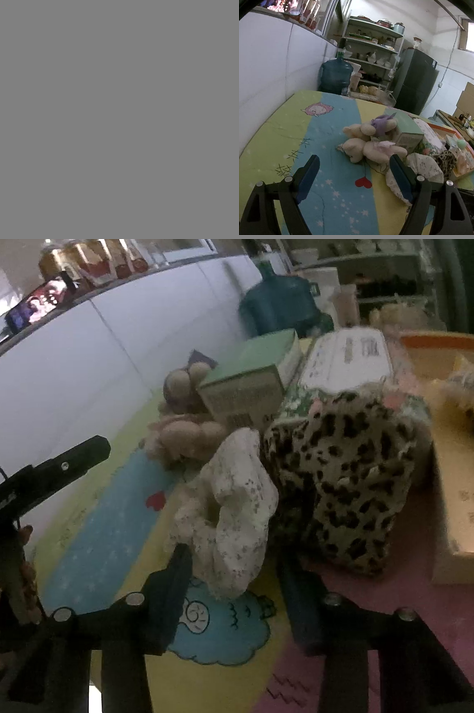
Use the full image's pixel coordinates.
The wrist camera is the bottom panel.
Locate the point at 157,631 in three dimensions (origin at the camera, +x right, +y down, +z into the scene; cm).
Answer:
(-2.4, 4.6, 6.2)

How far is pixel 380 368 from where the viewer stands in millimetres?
114

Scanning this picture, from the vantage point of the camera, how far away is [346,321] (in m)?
1.048

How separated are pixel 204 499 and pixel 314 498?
0.264 ft

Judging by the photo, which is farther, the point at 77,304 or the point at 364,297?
the point at 364,297

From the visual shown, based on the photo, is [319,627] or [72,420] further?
[72,420]

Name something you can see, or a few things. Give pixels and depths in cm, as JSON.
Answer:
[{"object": "floral tissue box", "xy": [347, 365], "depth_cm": 12.8}, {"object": "green box", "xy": [253, 377], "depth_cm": 15.9}, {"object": "leopard-print scrunchie", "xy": [344, 479], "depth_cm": 8.8}, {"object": "white floral scrunchie", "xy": [233, 508], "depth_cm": 11.6}]

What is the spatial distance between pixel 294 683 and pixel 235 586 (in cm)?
5.6

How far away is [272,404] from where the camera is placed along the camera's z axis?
0.553 ft

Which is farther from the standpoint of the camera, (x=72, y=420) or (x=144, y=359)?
(x=144, y=359)

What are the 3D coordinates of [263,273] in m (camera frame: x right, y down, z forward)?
(0.096, -0.746, 0.704)

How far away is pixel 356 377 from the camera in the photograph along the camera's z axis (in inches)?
4.57

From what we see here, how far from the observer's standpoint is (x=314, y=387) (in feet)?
0.417

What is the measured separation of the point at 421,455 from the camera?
98mm

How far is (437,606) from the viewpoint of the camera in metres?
0.075

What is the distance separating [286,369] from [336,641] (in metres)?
0.156

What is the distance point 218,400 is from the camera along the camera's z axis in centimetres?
18.1

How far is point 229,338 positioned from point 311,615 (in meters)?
0.843
